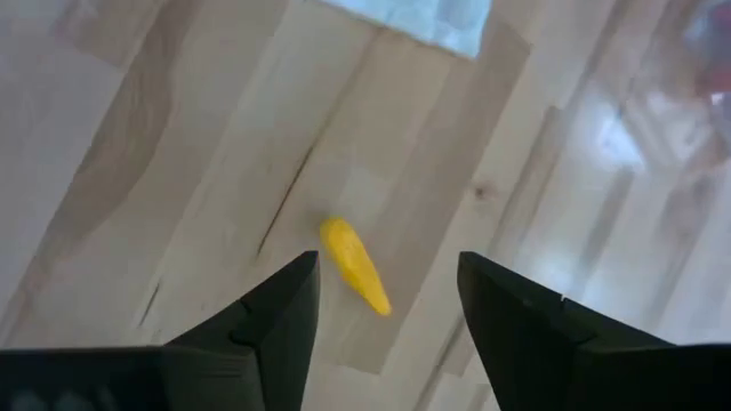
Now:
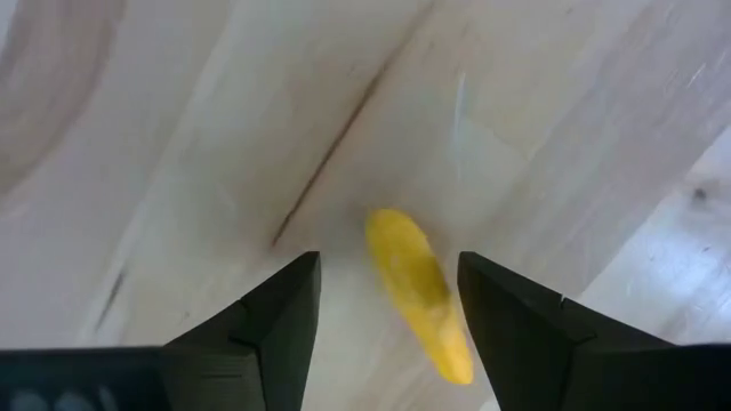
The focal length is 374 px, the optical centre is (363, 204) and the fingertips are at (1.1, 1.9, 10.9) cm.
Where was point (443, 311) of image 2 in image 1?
[369, 271]
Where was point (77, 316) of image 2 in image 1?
[127, 314]
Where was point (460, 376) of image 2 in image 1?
[385, 308]
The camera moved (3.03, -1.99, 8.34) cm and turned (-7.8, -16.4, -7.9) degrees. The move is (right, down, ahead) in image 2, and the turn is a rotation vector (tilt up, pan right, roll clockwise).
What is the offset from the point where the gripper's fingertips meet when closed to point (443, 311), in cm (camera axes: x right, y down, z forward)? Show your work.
Same point in image 1: (369, 271)
Lens distortion: small
Corrected for the turn = (369, 271) rotated by (7.8, 16.4, 7.9) degrees = (472, 229)
Disparity in y = 229 - 311 = -82 px
Pixels from centre = 229 - 204 = 25 px
Depth = (focal length * move down - pixels from centre * move ahead) / disparity = (374 * (-1.99) - 25 * 8.34) / (-82) = (-744.26 - 208.5) / (-82) = -952.76 / (-82) = 11.6 cm
Right of the camera = (x - centre x) * depth / focal length = (443 - 363) * 11.6 / 374 = 2.5 cm
Down from the camera = (y - centre y) * depth / focal length = (311 - 204) * 11.6 / 374 = 3.3 cm
Offset = (right, down, depth) - fingertips = (2.5, 3.3, 11.6) - (1.1, 1.9, 10.9) = (1.4, 1.4, 0.7) cm
Between the fingers? maybe
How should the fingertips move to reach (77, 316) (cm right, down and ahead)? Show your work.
Same point in image 1: (127, 314)
Lens distortion: small
Corrected for the turn = (127, 314) rotated by (7.8, 16.4, 7.9) degrees = (253, 229)
Disparity in x = 253 - 77 = 176 px
Pixels from centre = 253 - 363 = -110 px
Depth = (focal length * move right - pixels from centre * move ahead) / disparity = (374 * 3.03 - (-110) * 8.34) / 176 = (1133.22 - (-917.4)) / 176 = 2050.62 / 176 = 11.7 cm
Right of the camera = (x - centre x) * depth / focal length = (77 - 363) * 11.7 / 374 = -8.9 cm
Down from the camera = (y - centre y) * depth / focal length = (316 - 204) * 11.7 / 374 = 3.5 cm
Offset = (right, down, depth) - fingertips = (-8.9, 3.5, 11.7) - (1.1, 1.9, 10.9) = (-10.0, 1.6, 0.8) cm
Between the fingers? no
